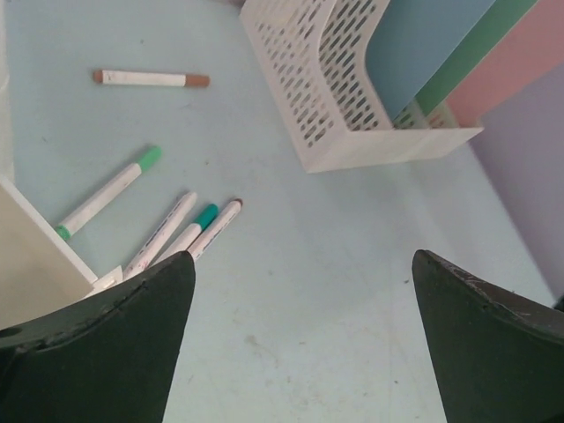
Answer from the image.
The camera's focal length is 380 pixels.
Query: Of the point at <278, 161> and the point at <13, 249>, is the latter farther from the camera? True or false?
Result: False
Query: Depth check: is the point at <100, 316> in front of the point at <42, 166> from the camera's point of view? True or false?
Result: True
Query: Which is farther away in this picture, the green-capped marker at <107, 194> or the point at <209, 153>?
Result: The point at <209, 153>
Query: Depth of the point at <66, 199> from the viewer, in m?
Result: 0.327 m
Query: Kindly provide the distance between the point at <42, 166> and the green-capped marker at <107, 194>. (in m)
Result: 0.054 m
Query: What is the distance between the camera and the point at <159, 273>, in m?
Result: 0.119 m
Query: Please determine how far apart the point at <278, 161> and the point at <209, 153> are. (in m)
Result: 0.088 m
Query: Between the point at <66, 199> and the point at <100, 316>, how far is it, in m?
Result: 0.279 m
